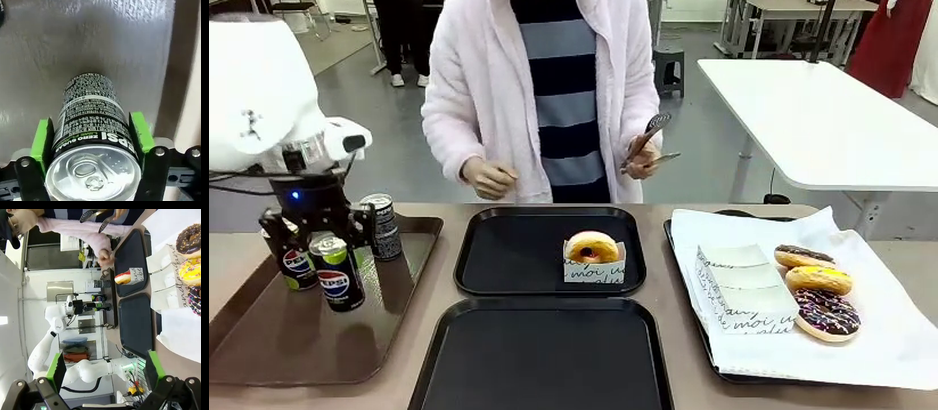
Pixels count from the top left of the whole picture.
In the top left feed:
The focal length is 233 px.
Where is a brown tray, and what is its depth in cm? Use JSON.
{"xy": [39, 41], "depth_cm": 22.5}
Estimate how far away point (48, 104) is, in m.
0.25
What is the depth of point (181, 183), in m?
0.09
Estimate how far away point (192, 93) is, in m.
0.24
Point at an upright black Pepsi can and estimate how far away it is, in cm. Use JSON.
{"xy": [91, 123], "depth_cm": 11.8}
